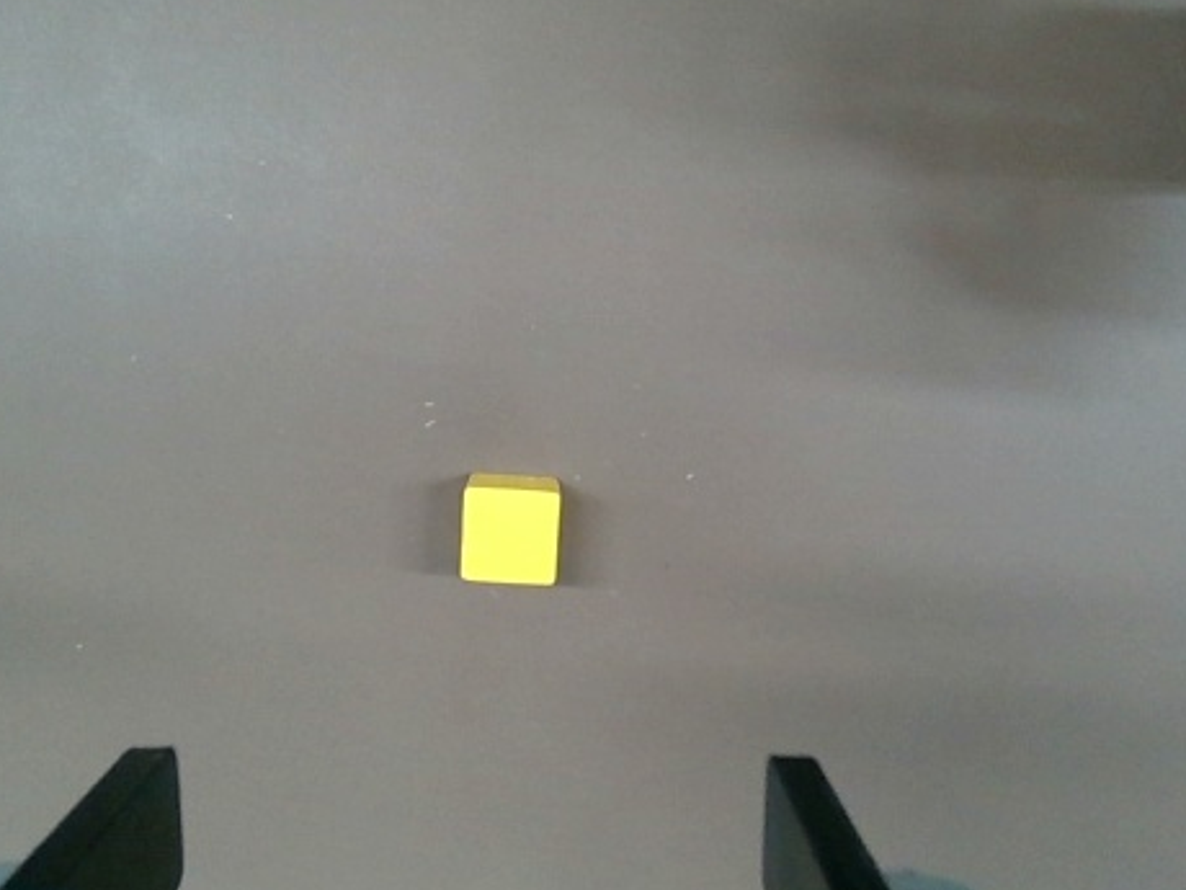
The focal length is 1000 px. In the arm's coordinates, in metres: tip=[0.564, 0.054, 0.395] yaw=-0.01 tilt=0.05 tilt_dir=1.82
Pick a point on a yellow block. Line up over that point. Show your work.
Yellow block: pixel (509, 514)
Where the gripper would land: (530, 479)
Offset right in the picture ≈ -0.011 m
Offset up in the picture ≈ -0.015 m
Picture right, in the arm's axes = (cos(yaw), sin(yaw)) = (cos(-0.01), sin(-0.01)) = (1.000, -0.010)
Picture up, in the arm's axes = (-sin(yaw), cos(yaw)) = (0.010, 1.000)
Move = offset right × picture right + offset up × picture up = -0.011 × (1.000, -0.010) + (-0.015) × (0.010, 1.000) = (-0.011, -0.015) m
Goal = tip + move = (0.564, 0.054) + (-0.011, -0.015) = (0.553, 0.039) m
Length of the move = √((-0.011)² + (-0.015)²) = 0.019 m
Lined up before the move (within 0.02 m)? 0.019 < 0.02, so yes
